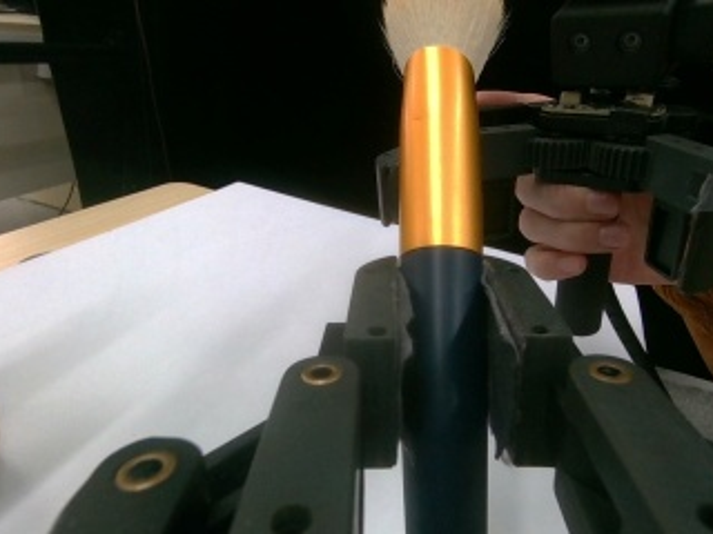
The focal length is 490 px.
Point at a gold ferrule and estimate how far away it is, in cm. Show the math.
Pixel: (440, 136)
Edge pixels: (399, 149), (477, 149)
Apparent span = 477 - 399 = 78 px
Actual span ≈ 1.4 cm
Distance from the camera = focal length * actual span / apparent span = 490 * 1.4 / 78 = 8.8 cm
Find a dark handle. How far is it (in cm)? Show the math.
Pixel: (580, 292)
Edge pixels: (557, 288), (605, 296)
Apparent span = sqrt((605 - 557)^2 + (296 - 288)^2) = 49 px
Actual span ≈ 2.3 cm
Distance from the camera = focal length * actual span / apparent span = 490 * 2.3 / 49 = 23.0 cm
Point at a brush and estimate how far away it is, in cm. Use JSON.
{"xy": [442, 32], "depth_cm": 9.2}
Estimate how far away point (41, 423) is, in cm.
25.5
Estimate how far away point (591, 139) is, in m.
0.188
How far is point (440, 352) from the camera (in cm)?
7.9
